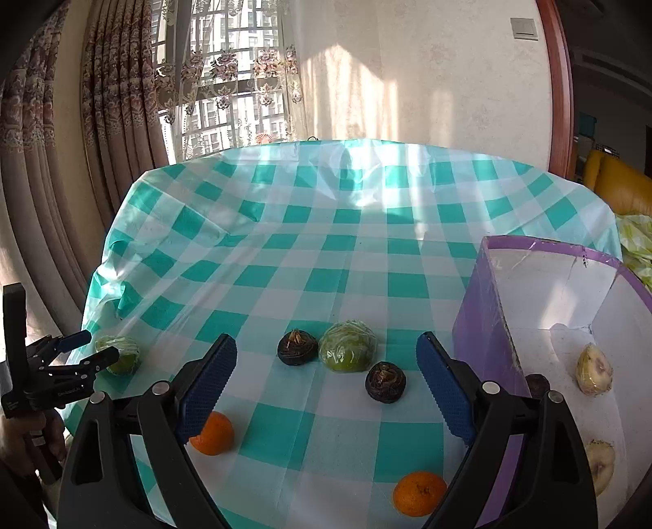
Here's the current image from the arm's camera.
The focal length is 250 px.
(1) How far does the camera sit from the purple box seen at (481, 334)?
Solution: 15.3 centimetres
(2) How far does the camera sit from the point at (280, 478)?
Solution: 14.2 centimetres
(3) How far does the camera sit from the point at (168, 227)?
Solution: 41.6 centimetres
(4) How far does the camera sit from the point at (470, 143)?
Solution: 69.9 centimetres
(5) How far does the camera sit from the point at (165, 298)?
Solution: 33.1 centimetres
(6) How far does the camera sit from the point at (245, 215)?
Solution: 54.5 centimetres
